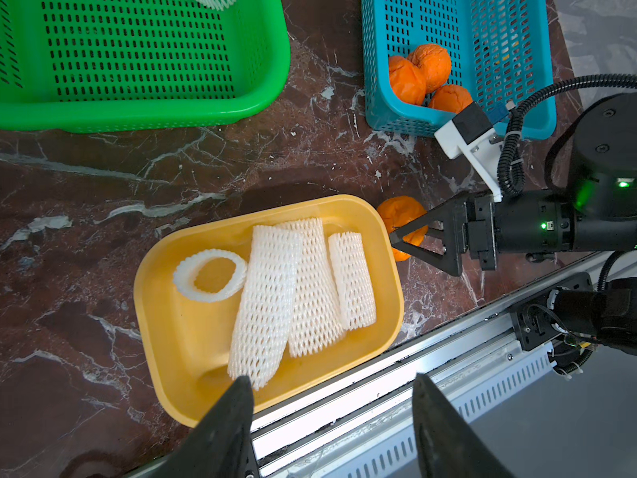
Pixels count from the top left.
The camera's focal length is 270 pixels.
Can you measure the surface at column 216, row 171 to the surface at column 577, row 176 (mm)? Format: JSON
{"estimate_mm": 331}

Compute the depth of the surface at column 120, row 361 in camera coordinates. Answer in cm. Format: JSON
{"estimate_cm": 27.3}

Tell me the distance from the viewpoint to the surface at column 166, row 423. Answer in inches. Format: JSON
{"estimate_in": 10.9}

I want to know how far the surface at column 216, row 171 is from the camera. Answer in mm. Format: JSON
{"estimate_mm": 315}

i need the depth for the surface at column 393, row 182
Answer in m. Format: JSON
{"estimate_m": 0.380}

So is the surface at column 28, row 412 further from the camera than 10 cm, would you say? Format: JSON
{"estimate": true}

